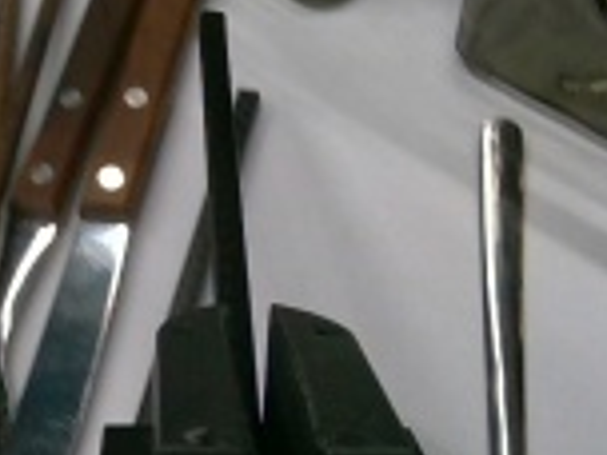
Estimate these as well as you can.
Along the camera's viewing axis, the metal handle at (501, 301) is 0.196 m out.
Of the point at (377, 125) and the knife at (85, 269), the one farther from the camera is the point at (377, 125).
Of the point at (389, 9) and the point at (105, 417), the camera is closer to the point at (105, 417).
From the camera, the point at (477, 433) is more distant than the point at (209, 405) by 0.095 m.
